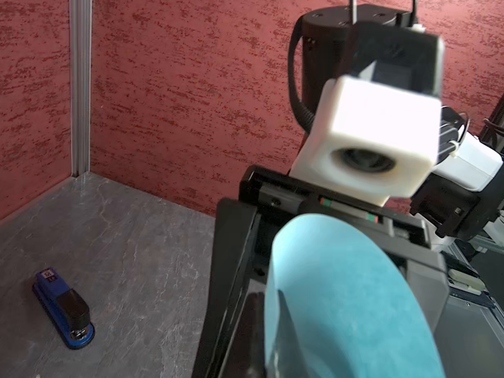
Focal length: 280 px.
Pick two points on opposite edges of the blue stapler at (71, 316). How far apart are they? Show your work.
Real size ≈ 15.1 cm
Edges: (43, 270), (87, 343)
Size in pixels = sqrt((87 - 43)^2 + (343 - 270)^2) = 85 px
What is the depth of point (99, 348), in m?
0.459
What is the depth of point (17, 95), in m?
0.587
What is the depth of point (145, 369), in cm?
45.3
